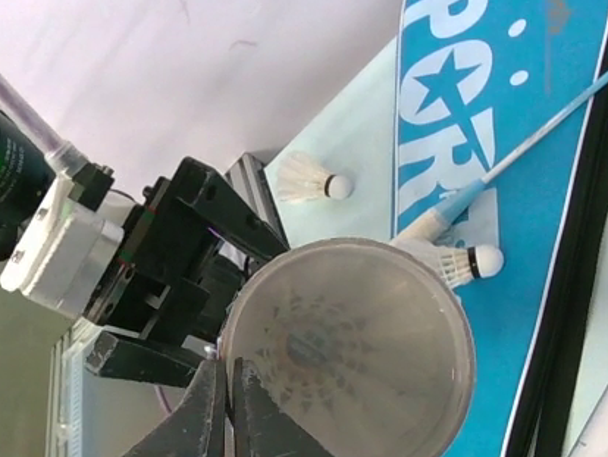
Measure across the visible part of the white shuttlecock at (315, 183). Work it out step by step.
True size ≈ 5.1 cm
Endpoints: (315, 159), (315, 199)
Size in the image = 199 − 159 = 40 px
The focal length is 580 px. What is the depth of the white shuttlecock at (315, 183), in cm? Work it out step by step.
Distance = focal length × true size ÷ size in the image = 580 × 5.1 ÷ 40 = 74.0 cm
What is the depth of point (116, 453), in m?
0.842
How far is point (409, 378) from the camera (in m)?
0.159
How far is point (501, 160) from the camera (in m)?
0.502
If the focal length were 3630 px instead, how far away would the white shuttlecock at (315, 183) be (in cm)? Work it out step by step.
Distance = focal length × true size ÷ size in the image = 3630 × 5.1 ÷ 40 = 462.8 cm
